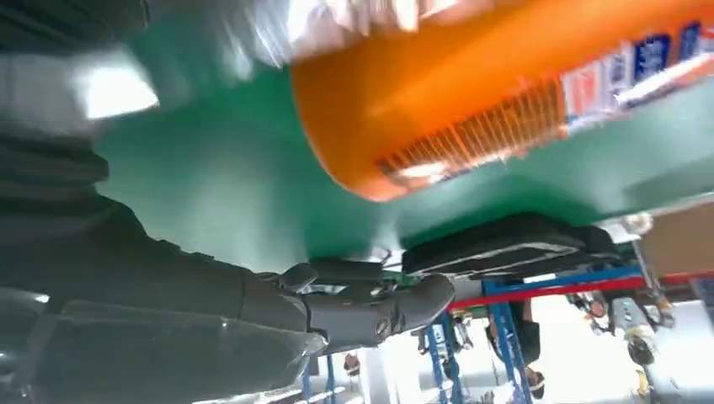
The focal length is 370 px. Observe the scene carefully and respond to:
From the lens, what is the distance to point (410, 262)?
2.185 ft
